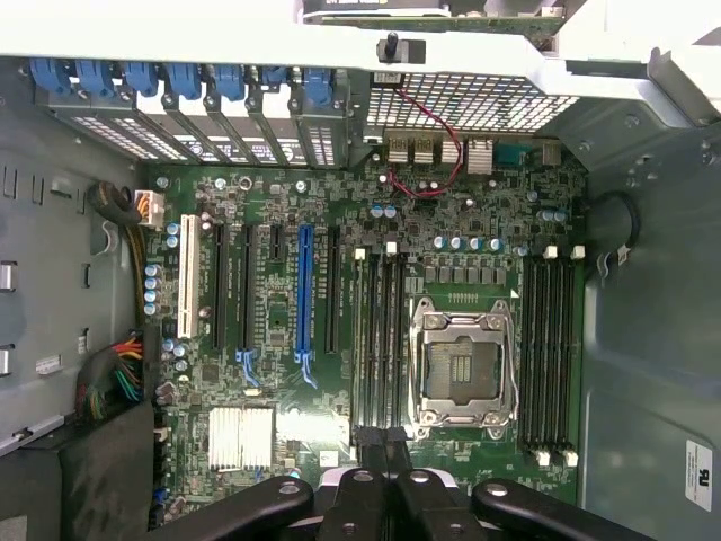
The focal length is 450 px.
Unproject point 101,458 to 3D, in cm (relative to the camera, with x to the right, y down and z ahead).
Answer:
(-13.8, 9.8, 23.5)

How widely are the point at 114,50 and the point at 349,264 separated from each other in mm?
194

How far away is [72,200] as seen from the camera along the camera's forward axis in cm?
24.5

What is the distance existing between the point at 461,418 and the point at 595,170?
191 millimetres

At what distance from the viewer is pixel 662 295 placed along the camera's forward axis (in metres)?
0.249

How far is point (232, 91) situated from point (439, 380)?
232mm

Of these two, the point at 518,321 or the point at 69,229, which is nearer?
the point at 69,229

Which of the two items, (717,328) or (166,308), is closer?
(717,328)

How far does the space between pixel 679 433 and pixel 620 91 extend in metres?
0.178

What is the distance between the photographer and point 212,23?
0.563 ft

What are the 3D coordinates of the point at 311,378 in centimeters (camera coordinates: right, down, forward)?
(-3.5, 7.4, 32.3)

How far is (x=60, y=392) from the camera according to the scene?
23.8 centimetres

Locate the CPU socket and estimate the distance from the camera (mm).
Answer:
(461, 366), 324 mm

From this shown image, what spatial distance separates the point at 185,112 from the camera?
21.9cm

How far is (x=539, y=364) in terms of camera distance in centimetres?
32.6

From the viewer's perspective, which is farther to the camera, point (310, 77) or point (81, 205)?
point (81, 205)

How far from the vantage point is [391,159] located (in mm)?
309

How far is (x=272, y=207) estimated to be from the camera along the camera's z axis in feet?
1.060
